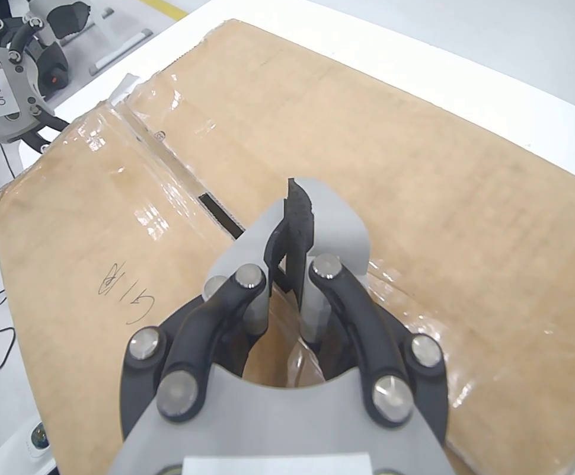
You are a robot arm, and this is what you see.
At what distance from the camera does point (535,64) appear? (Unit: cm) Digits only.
102
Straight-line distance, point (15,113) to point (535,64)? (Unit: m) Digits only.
1.61
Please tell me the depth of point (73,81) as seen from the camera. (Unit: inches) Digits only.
64
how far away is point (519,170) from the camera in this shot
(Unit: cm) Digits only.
12
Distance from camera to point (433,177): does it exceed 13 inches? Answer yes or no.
no
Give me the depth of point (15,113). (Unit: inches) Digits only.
8
